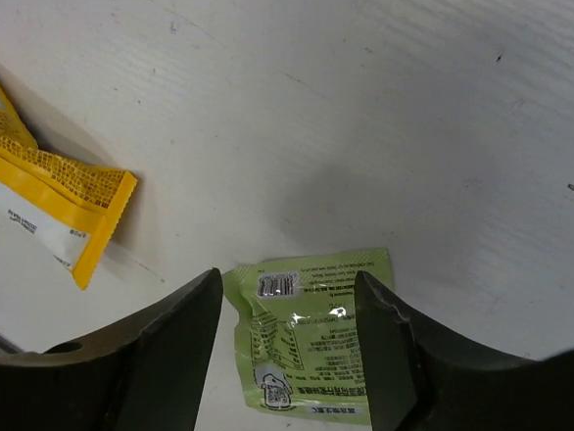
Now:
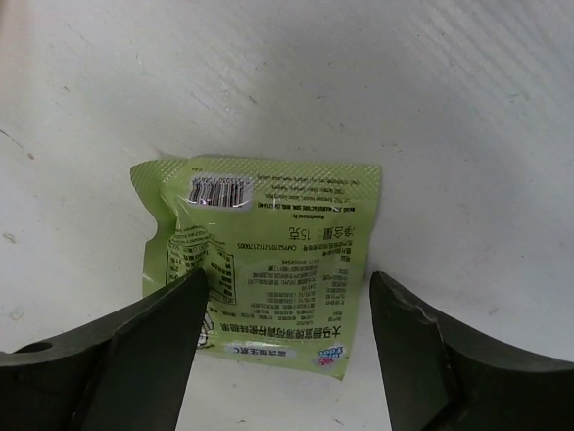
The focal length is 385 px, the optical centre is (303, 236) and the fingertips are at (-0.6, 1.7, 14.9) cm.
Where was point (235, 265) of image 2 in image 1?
[296, 338]
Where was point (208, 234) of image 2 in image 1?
[275, 317]
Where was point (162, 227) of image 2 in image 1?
[242, 315]
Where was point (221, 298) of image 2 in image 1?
[292, 365]
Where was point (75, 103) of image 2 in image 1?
[184, 242]
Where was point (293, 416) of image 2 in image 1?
out of view
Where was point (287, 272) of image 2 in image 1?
[335, 339]
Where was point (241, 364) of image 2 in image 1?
[327, 426]
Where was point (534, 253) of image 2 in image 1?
[540, 297]
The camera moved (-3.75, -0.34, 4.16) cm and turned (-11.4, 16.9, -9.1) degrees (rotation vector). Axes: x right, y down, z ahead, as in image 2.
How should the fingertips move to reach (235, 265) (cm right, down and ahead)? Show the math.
Match in image 1: (296, 338)
Lens distortion: small
With the camera's turn undone = (296, 338) rotated by (11.4, -16.9, 9.1) degrees = (170, 251)
Shift in x = 170 − 235 = -65 px
Pixels from centre = 170 − 303 = -133 px
Depth = (focal length × move right − pixels from centre × move ahead) / shift = (385 × (-3.75) − (-133) × 4.16) / (-65) = (-1443.75 − (-553.28)) / (-65) = -890.47 / (-65) = 13.7 cm
Right of the camera = (x − centre x) × depth / focal length = (235 − 303) × 13.7 / 385 = -2.4 cm
Down from the camera = (y − centre y) × depth / focal length = (265 − 236) × 13.7 / 385 = 1.0 cm
From the fingertips = (right, down, depth) − fingertips = (-2.4, 1.0, 13.7) − (-0.6, 1.7, 14.9) = (-1.8, -0.7, -1.2) cm
If I closed now, would that point be between the fingertips? maybe
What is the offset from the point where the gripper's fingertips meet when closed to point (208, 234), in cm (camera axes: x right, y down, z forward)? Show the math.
Match in image 1: (275, 317)
Lens distortion: small
With the camera's turn undone = (275, 317) rotated by (11.4, -16.9, 9.1) degrees = (150, 227)
Shift in x = 150 − 208 = -58 px
Pixels from centre = 150 − 303 = -153 px
Depth = (focal length × move right − pixels from centre × move ahead) / shift = (385 × (-3.75) − (-153) × 4.16) / (-58) = (-1443.75 − (-636.48)) / (-58) = -807.27 / (-58) = 13.9 cm
Right of the camera = (x − centre x) × depth / focal length = (208 − 303) × 13.9 / 385 = -3.4 cm
Down from the camera = (y − centre y) × depth / focal length = (234 − 236) × 13.9 / 385 = -0.1 cm
From the fingertips = (right, down, depth) − fingertips = (-3.4, -0.1, 13.9) − (-0.6, 1.7, 14.9) = (-2.8, -1.8, -1.0) cm
If I closed now, would that point be between the fingertips? no
